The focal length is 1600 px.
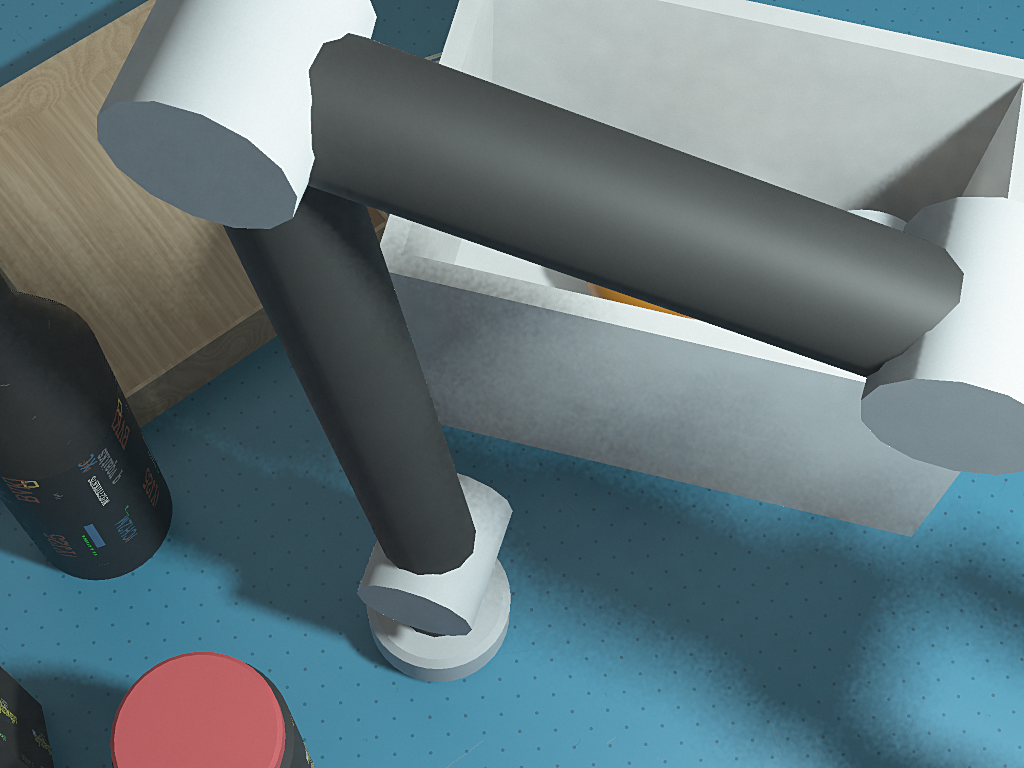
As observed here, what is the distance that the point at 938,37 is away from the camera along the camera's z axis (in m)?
1.028

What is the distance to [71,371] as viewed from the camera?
694 mm

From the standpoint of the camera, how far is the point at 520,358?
80.4 cm

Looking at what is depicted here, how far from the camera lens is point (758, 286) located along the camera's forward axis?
1.462 ft

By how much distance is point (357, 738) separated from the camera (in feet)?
2.733

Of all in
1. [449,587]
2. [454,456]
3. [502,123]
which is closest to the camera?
[502,123]

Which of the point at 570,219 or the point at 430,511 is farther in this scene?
the point at 430,511

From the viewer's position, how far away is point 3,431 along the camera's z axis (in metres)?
0.689

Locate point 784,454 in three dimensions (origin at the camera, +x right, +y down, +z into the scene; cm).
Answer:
(14.1, 3.7, 83.0)

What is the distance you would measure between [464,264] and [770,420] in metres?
0.235

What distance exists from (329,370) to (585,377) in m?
0.275

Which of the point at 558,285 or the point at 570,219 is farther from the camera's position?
the point at 558,285

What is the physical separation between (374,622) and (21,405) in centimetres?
22.9

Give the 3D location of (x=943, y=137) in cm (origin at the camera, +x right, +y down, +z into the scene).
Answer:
(23.4, -13.4, 86.9)

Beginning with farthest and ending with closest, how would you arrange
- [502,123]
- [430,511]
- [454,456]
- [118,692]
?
[454,456]
[118,692]
[430,511]
[502,123]

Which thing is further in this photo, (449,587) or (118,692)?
(118,692)

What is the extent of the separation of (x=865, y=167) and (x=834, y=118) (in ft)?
0.155

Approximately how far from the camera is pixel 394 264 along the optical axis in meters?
0.757

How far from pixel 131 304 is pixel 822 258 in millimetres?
575

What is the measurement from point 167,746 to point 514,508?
0.268 metres

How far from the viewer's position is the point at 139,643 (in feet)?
2.793

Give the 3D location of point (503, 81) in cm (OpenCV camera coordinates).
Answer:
(-0.5, -17.4, 92.3)

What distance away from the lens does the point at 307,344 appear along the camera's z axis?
0.535 metres
